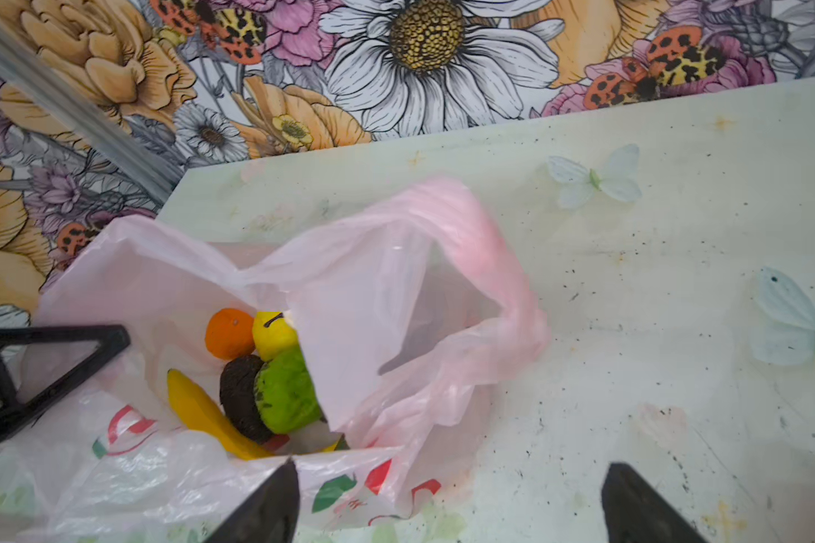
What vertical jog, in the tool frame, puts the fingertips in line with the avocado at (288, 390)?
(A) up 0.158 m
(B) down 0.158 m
B
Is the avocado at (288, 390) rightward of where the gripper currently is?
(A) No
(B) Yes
A
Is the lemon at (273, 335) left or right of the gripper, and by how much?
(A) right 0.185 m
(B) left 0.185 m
B
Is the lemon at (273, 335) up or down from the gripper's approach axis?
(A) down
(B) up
A
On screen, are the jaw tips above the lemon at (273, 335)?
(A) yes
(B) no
B
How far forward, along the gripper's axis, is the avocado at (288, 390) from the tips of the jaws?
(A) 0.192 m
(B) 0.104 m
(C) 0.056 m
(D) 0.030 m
A
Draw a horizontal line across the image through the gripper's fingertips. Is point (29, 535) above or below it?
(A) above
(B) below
B
